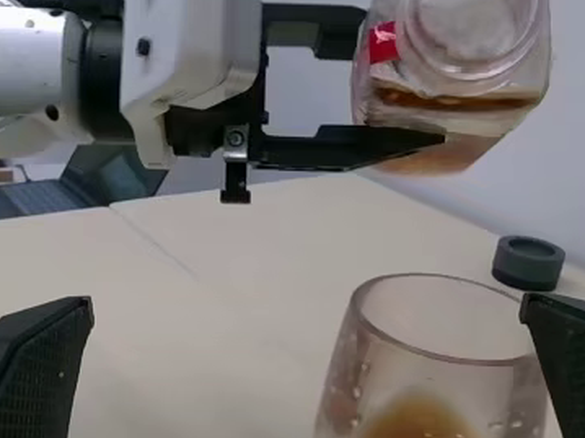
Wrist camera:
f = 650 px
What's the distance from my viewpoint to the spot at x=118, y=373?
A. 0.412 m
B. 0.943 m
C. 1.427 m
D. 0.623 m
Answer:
A.
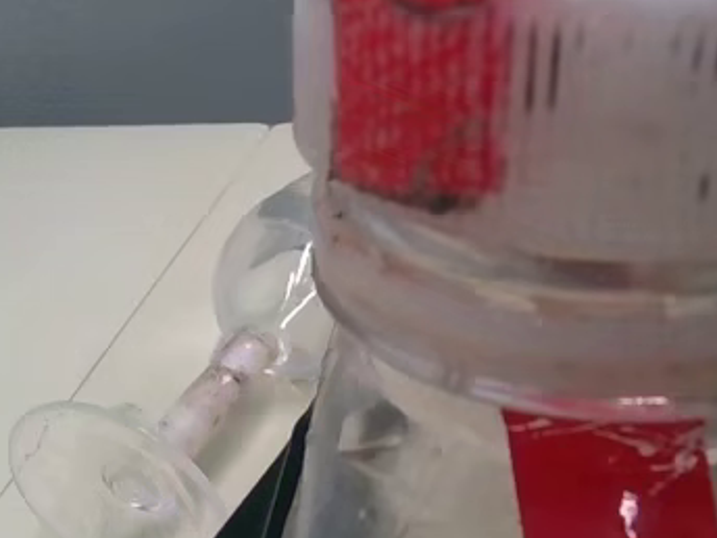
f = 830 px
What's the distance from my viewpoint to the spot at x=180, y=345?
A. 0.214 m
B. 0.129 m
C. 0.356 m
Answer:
C.
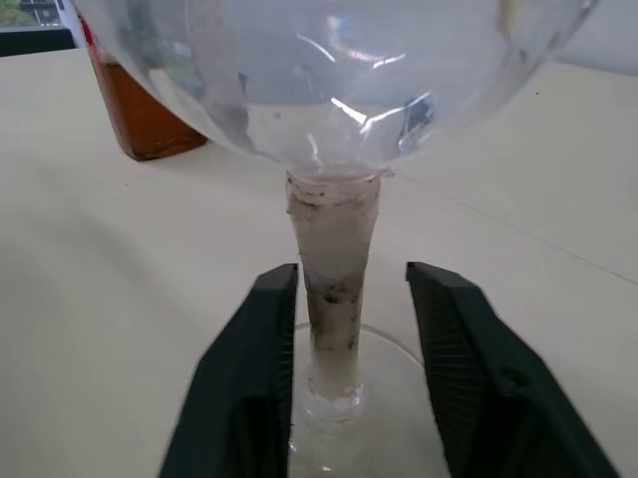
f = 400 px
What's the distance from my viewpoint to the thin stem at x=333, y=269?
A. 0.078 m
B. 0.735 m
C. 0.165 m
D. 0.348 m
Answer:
A.
